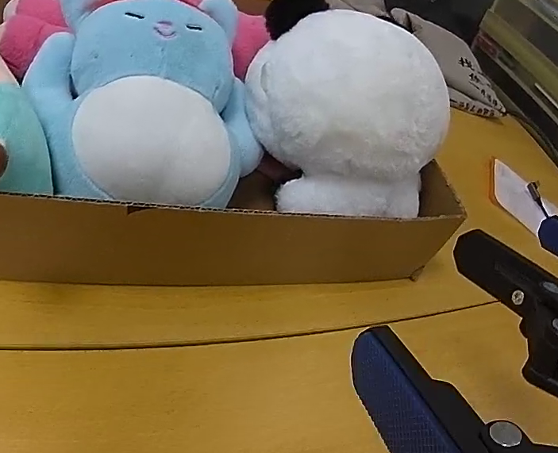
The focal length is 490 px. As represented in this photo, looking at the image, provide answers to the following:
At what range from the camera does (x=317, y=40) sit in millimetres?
306

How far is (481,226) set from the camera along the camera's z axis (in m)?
0.542

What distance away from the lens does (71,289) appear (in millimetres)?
280

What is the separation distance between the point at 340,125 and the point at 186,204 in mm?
108

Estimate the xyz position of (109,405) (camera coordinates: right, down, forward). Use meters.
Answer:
(-0.088, 0.100, 0.245)

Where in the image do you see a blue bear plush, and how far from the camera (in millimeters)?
(151,107), 270 millimeters

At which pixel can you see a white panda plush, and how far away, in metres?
[349, 115], 0.301 metres

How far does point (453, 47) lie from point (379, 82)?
66.9 cm

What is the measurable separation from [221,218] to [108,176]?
0.070m

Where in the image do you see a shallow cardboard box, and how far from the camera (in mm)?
(127,246), 262 mm

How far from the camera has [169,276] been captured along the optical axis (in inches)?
11.87

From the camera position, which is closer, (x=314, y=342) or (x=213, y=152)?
(x=213, y=152)

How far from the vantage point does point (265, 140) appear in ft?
1.123

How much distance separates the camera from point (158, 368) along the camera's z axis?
0.895 feet

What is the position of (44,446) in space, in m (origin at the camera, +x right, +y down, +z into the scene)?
(-0.113, 0.117, 0.213)

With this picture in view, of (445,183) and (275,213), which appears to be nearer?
(275,213)

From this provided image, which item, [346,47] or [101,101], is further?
[346,47]

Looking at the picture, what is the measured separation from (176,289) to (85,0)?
214mm

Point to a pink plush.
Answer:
[32,36]

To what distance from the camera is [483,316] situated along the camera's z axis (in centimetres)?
43.4

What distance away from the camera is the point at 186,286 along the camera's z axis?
0.319 metres
